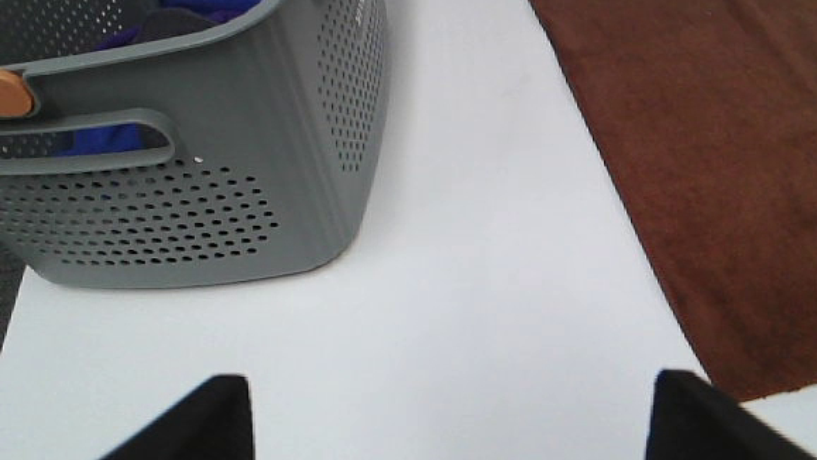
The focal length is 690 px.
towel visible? yes
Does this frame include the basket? yes
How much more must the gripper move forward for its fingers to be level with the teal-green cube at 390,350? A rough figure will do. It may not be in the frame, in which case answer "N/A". N/A
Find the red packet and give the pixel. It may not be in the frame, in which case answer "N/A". N/A
